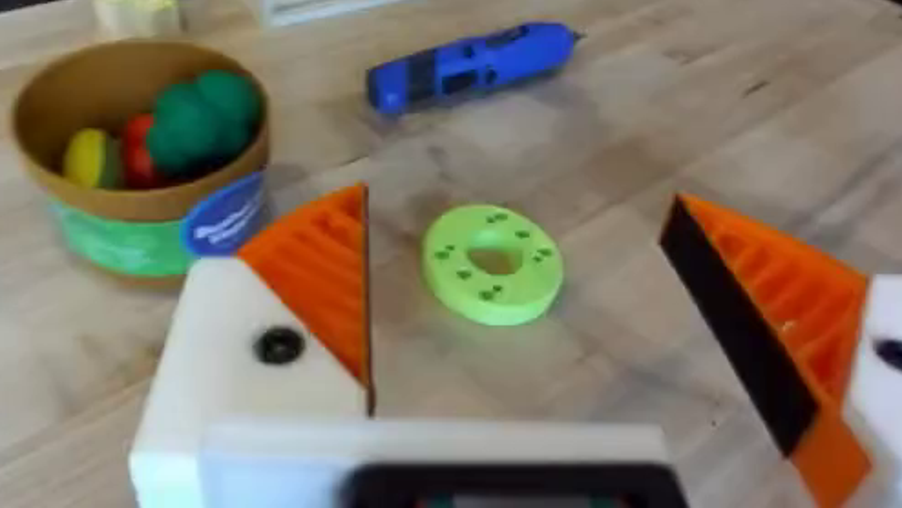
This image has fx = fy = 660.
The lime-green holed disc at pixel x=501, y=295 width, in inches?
Around 3.5in
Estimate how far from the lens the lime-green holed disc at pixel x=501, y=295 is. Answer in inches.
Around 15.8in
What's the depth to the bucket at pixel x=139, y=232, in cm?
Around 34.5cm
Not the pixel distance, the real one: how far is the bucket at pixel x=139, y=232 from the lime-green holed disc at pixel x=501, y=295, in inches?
Around 8.3in
